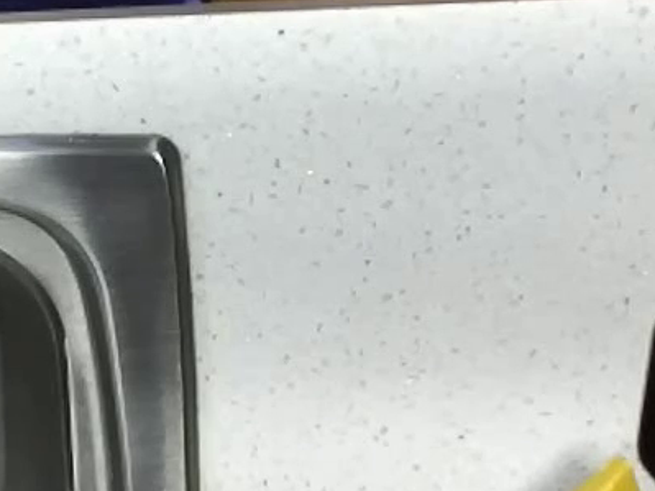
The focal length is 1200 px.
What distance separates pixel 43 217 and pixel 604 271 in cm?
21.7

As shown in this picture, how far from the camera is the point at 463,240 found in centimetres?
47.9

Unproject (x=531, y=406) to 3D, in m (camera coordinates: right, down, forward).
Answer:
(0.078, 0.064, 0.503)

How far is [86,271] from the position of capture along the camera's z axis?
0.451 m

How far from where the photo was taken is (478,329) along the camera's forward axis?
49.0cm

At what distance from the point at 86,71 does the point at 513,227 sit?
0.173 meters

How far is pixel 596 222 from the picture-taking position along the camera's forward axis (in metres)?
0.486

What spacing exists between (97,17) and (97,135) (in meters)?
0.043

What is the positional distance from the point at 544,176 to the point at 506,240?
28 millimetres

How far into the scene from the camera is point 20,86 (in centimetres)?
43.1

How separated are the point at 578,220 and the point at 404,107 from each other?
8.1cm

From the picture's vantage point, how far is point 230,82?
0.445m

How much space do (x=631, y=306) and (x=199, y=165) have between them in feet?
0.583

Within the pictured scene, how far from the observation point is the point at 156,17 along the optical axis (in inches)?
17.16

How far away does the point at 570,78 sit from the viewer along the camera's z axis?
1.538 feet

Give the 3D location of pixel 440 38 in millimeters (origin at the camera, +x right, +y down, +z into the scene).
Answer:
(39, -75, 456)

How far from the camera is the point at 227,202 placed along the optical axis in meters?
0.459

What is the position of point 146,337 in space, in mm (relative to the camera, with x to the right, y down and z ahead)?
(-70, 36, 462)
